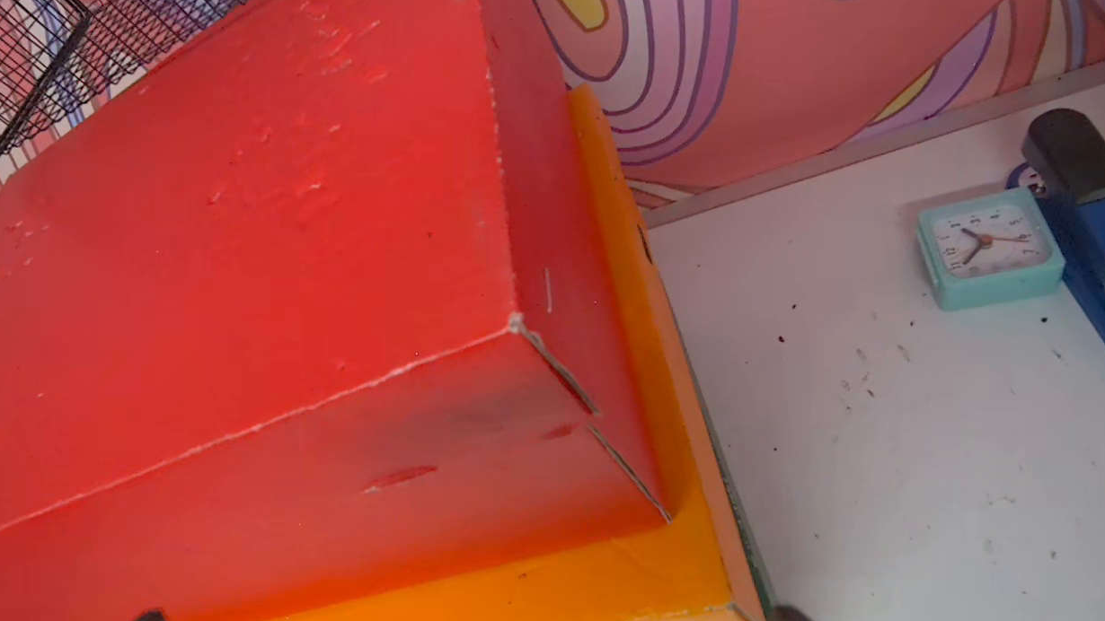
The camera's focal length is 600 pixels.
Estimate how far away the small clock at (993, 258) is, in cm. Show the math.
Physical size ≈ 6.7 cm
Edges: (978, 198), (1004, 301)
Size in the image = √((1004 - 978)² + (301 - 198)²) = 106 px
Depth = focal length × physical size / size in the image = 600 × 6.7 / 106 = 37.9 cm
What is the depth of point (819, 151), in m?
0.52
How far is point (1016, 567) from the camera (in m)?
0.33
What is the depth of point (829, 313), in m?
0.45
